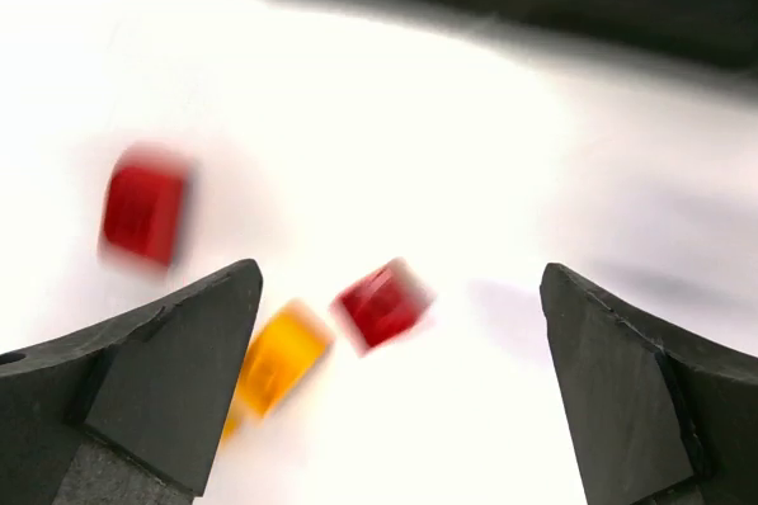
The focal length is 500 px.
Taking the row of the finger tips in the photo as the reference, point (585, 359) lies below it.
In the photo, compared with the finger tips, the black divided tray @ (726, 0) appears higher.
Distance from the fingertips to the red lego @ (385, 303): 9.4 centimeters.
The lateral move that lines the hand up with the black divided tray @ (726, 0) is 13.3 centimeters to the right.
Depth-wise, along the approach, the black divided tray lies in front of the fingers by 11.9 centimeters.
